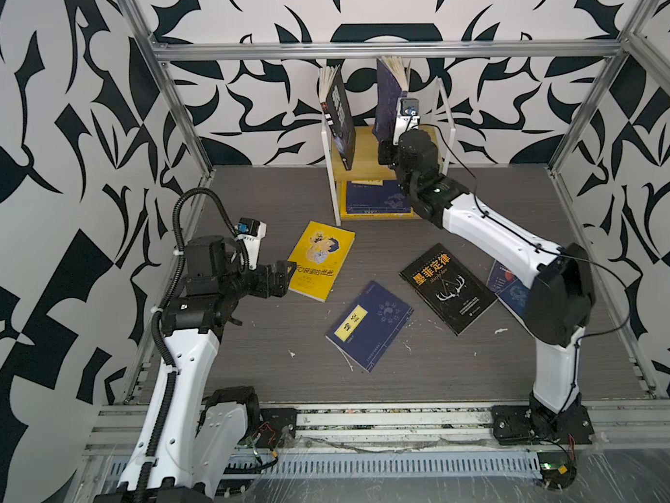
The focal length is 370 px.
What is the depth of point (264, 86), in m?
1.058
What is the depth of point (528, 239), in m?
0.547
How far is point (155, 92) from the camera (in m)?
1.014
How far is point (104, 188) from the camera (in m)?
0.799
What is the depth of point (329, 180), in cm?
92.4
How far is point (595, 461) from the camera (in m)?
0.717
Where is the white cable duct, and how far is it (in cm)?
(490, 465), 71.6 cm
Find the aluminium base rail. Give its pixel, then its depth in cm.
(650, 426), 77.4 cm
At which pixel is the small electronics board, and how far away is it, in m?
(558, 471), 0.713 m
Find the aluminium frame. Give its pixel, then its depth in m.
(166, 52), 0.951 m
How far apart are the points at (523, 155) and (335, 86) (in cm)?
72.4
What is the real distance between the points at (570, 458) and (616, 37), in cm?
98.6
